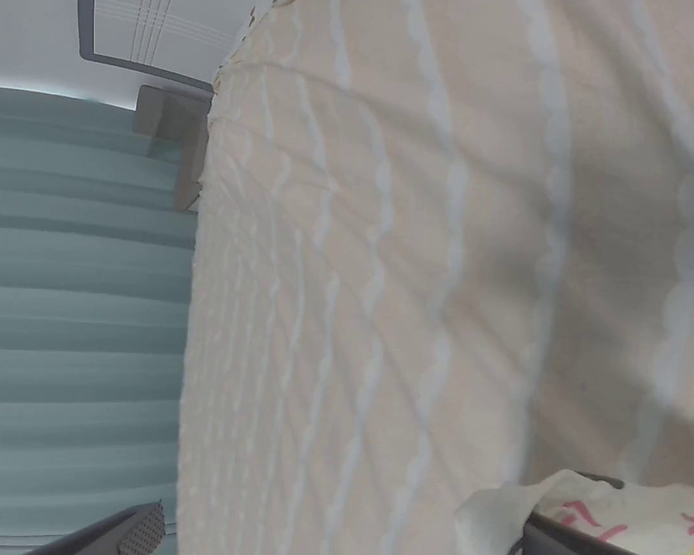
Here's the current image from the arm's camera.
**Question:** depth of the point at 83,444
[cm] Roughly is fine.
**Answer:** approximately 92 centimetres

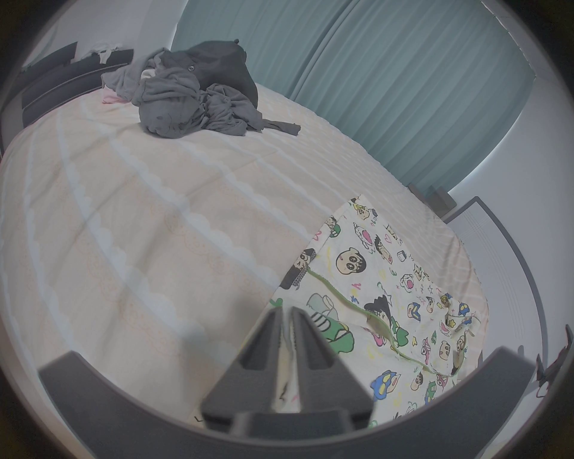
**Question:** depth of the point at 187,203
[cm] Roughly is fine.
**Answer:** approximately 14 centimetres

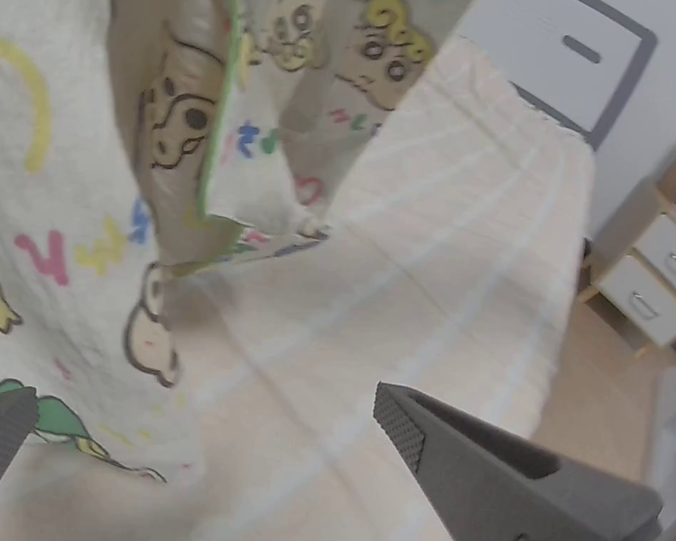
**Question:** depth of the point at 272,273
[cm] Roughly is fine.
**Answer:** approximately 32 centimetres

